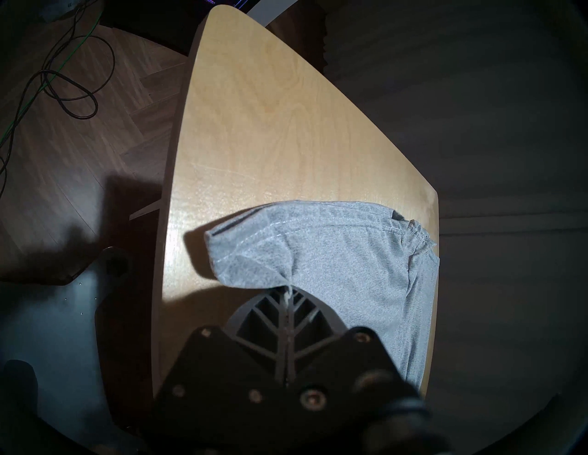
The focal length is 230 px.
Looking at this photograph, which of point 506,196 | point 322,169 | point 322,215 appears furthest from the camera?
point 506,196

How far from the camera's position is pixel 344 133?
0.688ft

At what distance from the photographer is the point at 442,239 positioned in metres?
0.934

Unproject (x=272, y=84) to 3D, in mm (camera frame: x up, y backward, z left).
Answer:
(97, -146, 12)

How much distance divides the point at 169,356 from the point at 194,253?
0.049 m

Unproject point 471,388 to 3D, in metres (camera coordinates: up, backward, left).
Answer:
(-0.696, -0.747, -0.779)

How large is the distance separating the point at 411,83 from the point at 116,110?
131.9 cm

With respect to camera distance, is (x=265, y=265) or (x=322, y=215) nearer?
(x=265, y=265)

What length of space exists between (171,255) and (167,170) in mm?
41

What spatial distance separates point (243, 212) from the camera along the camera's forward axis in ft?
0.417

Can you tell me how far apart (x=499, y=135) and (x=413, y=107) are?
43.2 cm

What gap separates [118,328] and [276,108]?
78.4cm

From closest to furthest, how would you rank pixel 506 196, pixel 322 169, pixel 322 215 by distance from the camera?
1. pixel 322 215
2. pixel 322 169
3. pixel 506 196

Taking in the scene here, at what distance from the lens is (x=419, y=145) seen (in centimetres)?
101.9

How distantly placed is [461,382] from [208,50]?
4.261 ft

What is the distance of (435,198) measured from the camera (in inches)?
19.45

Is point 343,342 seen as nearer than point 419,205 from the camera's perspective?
Yes

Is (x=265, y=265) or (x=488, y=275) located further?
(x=488, y=275)

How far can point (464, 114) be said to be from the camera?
87.0 centimetres

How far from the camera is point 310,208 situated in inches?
6.01

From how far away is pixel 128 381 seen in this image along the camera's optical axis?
23.12 inches

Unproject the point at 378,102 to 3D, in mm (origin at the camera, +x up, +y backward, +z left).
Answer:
(692, -1178, -495)

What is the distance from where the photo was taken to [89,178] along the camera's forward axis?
22.36 inches
